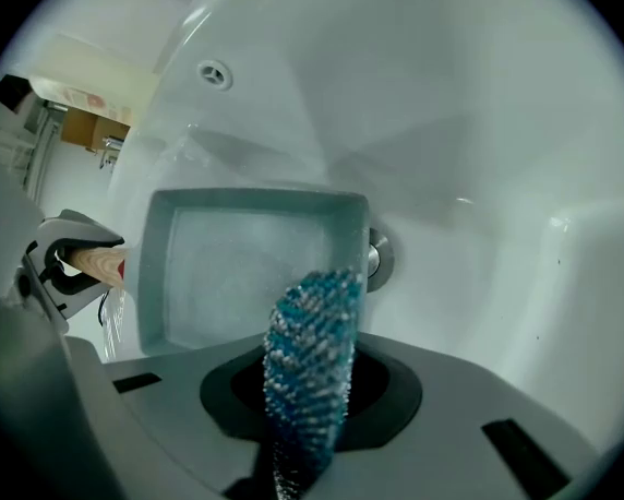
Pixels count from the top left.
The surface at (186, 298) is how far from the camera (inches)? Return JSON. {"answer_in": 5.7}
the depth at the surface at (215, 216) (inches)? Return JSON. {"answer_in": 5.8}
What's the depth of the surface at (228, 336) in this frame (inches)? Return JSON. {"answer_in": 5.6}
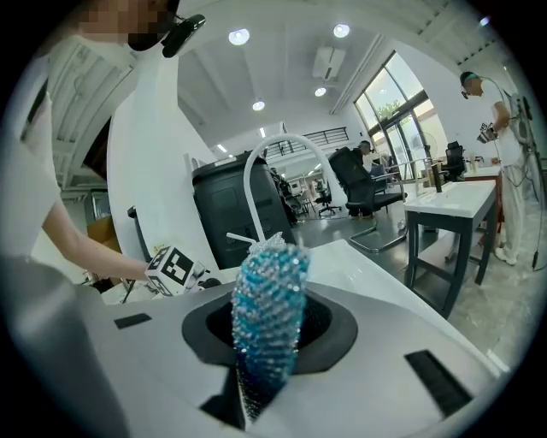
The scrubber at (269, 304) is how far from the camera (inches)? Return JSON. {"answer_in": 2.4}
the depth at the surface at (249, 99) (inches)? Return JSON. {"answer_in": 168.4}
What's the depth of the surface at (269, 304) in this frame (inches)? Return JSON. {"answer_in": 2.4}
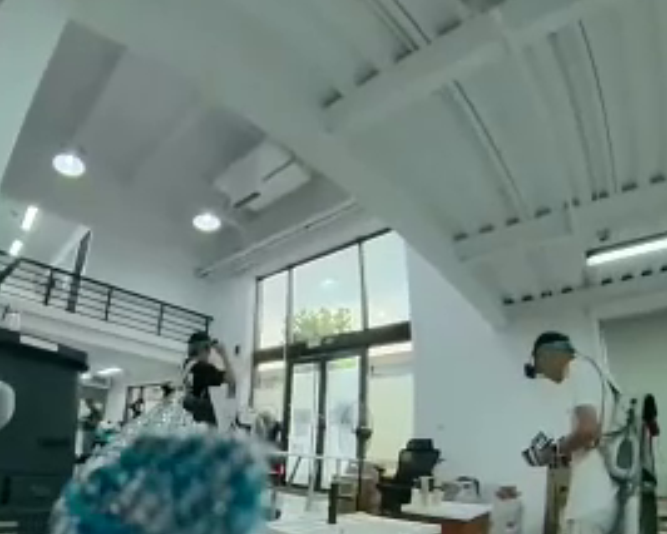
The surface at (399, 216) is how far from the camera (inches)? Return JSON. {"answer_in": 114.5}
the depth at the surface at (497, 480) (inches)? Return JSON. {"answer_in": 163.0}
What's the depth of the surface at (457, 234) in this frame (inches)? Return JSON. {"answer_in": 142.8}
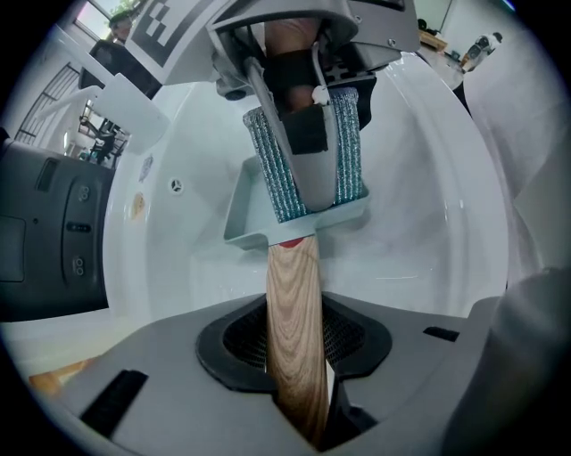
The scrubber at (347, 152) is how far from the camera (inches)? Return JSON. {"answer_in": 3.3}
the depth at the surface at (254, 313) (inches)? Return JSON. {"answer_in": 3.1}
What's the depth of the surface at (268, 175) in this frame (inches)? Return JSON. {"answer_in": 3.8}
